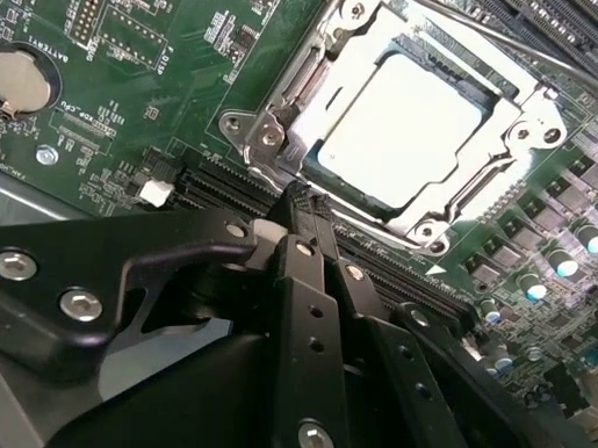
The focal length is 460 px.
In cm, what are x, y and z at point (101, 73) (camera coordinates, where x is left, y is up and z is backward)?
(6.5, 4.9, -14.8)

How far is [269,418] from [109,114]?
129 millimetres

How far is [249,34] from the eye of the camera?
0.469ft

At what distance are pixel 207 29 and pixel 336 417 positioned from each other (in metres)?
0.121

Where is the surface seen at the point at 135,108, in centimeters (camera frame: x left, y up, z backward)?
(5.6, 3.9, -15.5)

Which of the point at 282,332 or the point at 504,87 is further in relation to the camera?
the point at 504,87

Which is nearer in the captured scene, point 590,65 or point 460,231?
point 590,65

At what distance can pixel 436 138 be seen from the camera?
0.155 m

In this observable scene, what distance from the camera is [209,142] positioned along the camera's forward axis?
0.531 ft

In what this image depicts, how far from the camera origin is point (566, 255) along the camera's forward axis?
0.186 metres

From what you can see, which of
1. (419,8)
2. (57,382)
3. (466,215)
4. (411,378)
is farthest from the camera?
(466,215)

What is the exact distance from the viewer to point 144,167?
6.55 inches

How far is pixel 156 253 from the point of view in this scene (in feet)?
0.289

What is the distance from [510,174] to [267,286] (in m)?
0.110

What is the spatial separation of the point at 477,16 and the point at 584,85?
42mm

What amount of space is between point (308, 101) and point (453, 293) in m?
0.108

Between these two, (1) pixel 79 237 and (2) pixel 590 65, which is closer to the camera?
(1) pixel 79 237

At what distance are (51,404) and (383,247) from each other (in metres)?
0.144

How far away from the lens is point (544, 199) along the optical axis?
17.7cm

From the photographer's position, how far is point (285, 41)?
0.145m

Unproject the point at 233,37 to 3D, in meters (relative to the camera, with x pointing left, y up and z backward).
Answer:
(0.020, 0.058, -0.144)

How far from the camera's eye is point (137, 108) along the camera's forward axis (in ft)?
0.508

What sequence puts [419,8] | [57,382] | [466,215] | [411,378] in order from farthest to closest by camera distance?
[466,215] > [419,8] > [411,378] > [57,382]
